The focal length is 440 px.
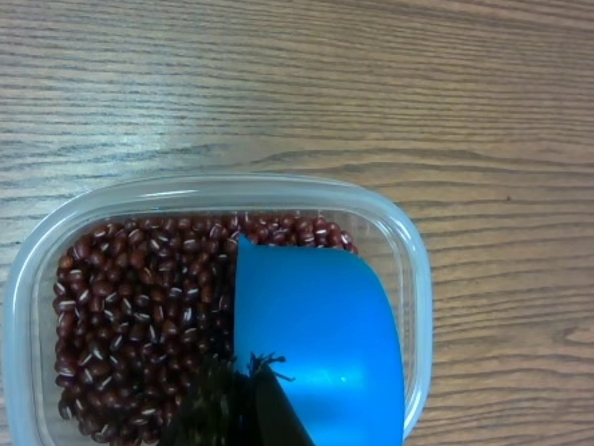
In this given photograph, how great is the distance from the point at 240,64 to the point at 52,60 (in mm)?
92

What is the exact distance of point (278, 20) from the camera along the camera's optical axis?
0.233m

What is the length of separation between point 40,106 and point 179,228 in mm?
93

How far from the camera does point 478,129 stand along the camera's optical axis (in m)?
0.284

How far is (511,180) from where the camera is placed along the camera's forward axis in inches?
11.59

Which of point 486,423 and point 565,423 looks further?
point 565,423

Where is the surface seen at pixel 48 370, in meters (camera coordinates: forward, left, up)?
(0.150, 0.092, -0.055)

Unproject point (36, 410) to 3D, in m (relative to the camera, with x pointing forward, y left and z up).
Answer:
(0.134, 0.087, -0.063)

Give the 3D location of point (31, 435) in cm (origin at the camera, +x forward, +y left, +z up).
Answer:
(13.0, 8.6, -6.9)

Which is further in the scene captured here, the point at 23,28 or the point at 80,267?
the point at 23,28

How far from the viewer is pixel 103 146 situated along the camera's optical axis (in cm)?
20.2

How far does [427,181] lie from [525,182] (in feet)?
0.245

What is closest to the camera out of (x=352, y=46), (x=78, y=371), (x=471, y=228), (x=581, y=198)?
(x=78, y=371)

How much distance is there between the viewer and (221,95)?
0.223 m

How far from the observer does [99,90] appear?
20.0 centimetres

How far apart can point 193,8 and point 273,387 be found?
202 mm

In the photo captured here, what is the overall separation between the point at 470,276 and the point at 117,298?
216mm

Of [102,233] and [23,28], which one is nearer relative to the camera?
[102,233]

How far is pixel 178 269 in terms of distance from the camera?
17.2cm

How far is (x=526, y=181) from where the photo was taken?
0.299m

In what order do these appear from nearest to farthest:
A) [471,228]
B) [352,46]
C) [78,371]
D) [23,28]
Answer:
[78,371], [23,28], [352,46], [471,228]

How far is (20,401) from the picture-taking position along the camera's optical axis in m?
0.128

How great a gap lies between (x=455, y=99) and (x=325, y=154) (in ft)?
0.308
